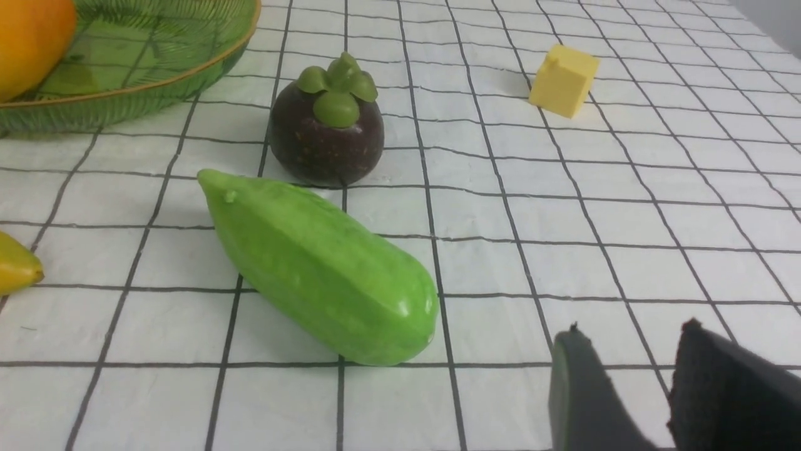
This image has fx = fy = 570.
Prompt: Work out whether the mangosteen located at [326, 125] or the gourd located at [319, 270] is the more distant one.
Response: mangosteen

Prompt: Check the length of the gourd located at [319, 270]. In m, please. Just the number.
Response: 0.121

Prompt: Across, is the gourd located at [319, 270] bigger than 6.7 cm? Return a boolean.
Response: False

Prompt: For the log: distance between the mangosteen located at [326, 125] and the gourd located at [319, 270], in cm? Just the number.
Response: 10.6

